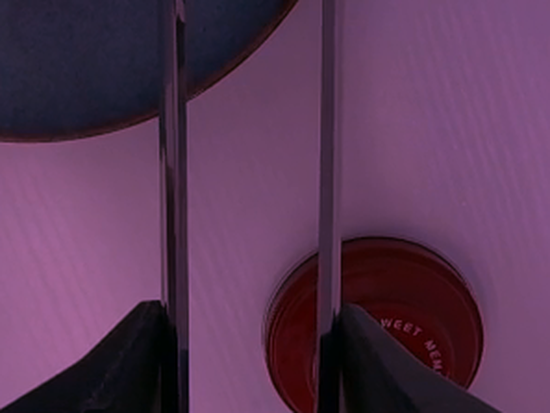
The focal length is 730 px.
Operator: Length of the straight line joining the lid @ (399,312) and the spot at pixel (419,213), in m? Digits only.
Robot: 0.040
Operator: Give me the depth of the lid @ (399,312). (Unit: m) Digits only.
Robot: 0.260
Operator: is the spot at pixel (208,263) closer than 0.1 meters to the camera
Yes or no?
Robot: No
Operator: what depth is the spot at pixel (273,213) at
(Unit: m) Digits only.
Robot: 0.276
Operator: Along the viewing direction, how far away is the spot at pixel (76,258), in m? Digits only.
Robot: 0.280
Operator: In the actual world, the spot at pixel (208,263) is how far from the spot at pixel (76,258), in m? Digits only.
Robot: 0.051
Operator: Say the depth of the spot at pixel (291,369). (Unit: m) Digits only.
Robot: 0.276
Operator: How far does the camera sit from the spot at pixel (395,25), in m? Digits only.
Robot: 0.257
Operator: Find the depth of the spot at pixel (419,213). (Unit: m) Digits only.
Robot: 0.278
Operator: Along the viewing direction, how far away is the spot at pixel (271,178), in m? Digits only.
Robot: 0.272
